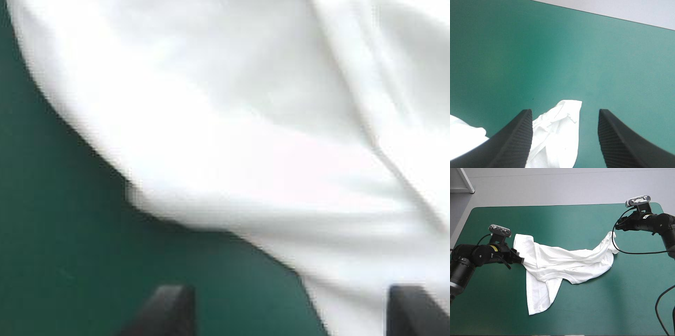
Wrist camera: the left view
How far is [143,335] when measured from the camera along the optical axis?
97 millimetres

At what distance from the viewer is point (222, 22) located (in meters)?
0.294

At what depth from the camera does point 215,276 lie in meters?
0.283

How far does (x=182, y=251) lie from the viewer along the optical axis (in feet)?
0.941
